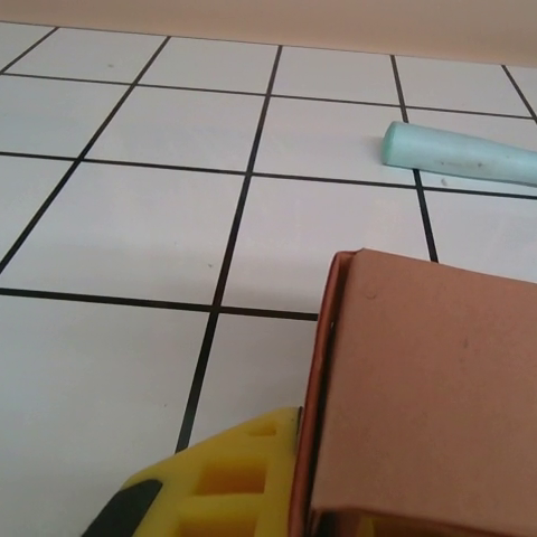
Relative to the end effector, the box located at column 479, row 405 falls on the right.
